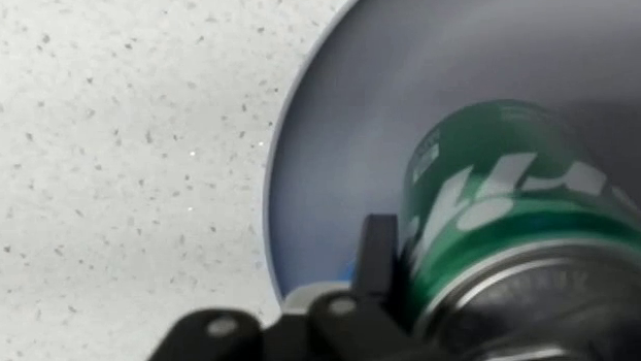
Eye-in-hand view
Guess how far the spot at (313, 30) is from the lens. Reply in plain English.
It's 290 mm away.
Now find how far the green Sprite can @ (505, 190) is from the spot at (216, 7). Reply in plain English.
approx 178 mm
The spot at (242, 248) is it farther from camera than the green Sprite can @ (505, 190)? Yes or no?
yes
